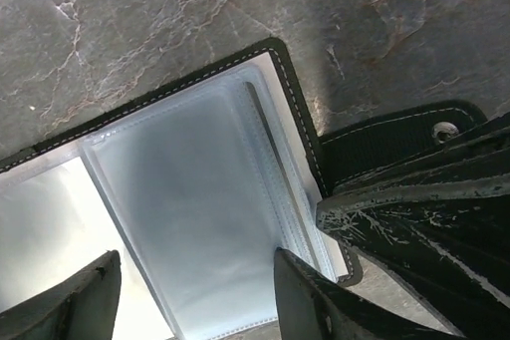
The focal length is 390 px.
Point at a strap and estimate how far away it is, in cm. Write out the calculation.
Position in the image: (362, 148)
Edges: (326, 165), (467, 102)
Size in pixels = sqrt((467 - 326)**2 + (165 - 102)**2) = 154 px
True size ~ 5.5 cm
Distance = focal length * true size / size in pixels = 390 * 5.5 / 154 = 13.9 cm
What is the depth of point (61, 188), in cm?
15.3
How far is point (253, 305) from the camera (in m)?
0.161
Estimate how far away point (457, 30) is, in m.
0.136
